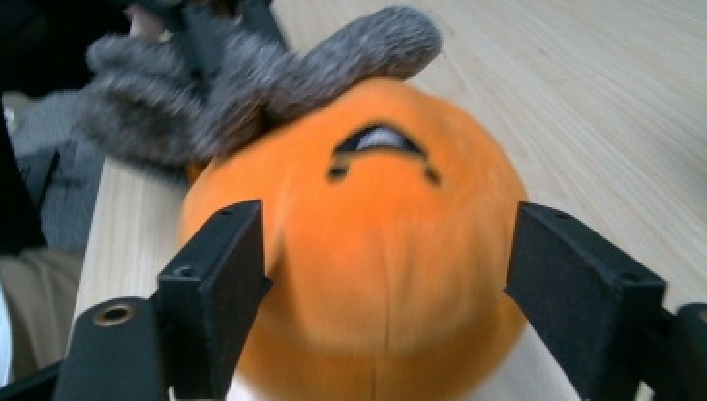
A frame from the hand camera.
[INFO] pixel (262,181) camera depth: 4.8 inches
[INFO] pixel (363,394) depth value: 4.4 inches
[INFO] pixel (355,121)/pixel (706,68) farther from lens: pixel (706,68)
